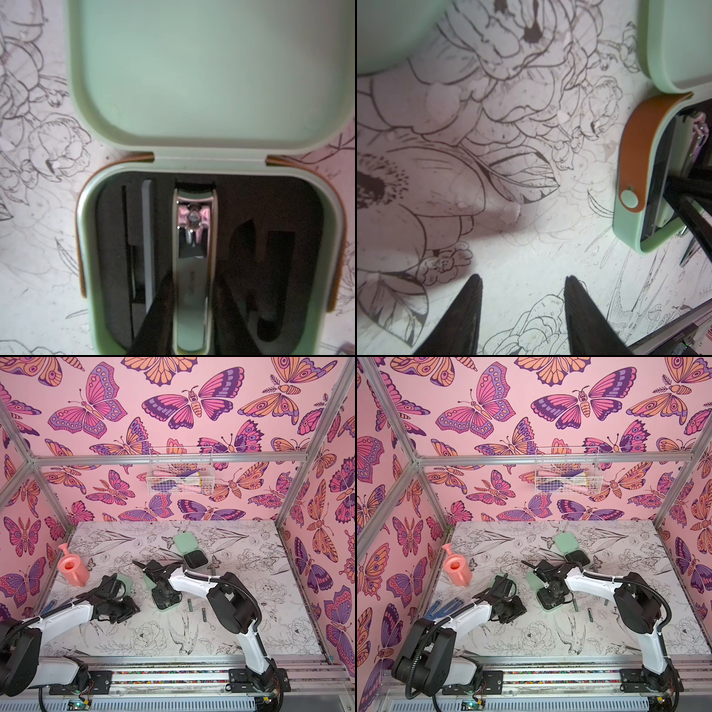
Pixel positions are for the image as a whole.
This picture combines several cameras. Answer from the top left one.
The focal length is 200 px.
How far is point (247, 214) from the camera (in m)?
0.09
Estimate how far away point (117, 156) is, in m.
0.10
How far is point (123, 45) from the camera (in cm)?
7.8
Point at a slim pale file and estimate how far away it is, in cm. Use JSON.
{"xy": [147, 240], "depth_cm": 8.7}
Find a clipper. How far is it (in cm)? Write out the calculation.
Location: (191, 319)
Opposite edges: (172, 271), (214, 271)
Span in the image = 214 - 172 = 42 px
Actual span ≈ 1.9 cm
Distance from the camera = focal length × actual span / span in the image = 200 × 1.9 / 42 = 9.0 cm
